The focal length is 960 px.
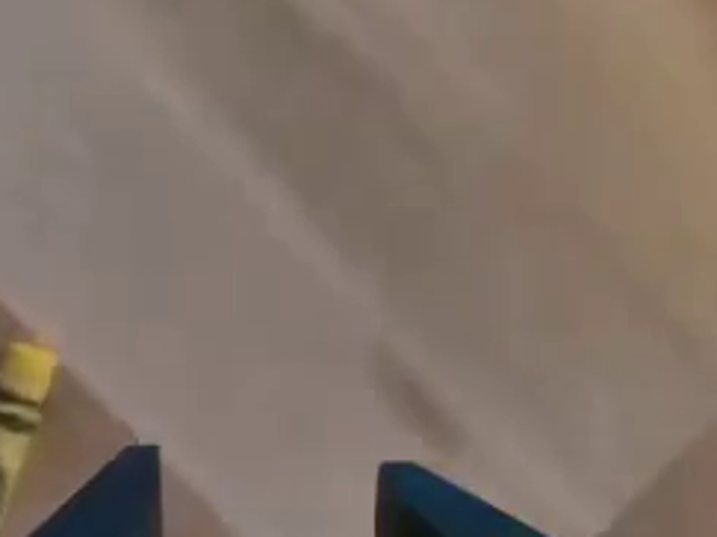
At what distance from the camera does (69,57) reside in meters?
0.159

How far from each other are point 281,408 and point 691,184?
87mm

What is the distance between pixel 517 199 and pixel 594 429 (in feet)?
0.151

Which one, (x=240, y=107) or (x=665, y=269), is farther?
(x=665, y=269)

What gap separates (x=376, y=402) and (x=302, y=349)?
1.7 centimetres

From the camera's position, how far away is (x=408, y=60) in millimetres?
175

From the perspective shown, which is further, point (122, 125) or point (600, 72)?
point (600, 72)

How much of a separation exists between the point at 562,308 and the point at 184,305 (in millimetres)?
70

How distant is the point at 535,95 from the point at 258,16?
5.2cm

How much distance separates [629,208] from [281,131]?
6.6 cm

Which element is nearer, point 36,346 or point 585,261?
point 36,346

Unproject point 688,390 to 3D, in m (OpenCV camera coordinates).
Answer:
(0.061, 0.024, 0.192)

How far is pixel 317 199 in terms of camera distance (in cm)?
17.2

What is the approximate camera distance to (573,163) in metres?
0.184

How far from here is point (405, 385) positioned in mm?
177

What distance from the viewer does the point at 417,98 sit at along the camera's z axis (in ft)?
0.576

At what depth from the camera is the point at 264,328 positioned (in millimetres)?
170

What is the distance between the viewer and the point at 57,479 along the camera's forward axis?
16.1 centimetres

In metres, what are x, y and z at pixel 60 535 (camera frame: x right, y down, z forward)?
(-0.025, 0.023, 0.077)

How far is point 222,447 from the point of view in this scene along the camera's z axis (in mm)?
169

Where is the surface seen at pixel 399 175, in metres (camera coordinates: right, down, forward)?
(0.007, -0.016, 0.175)
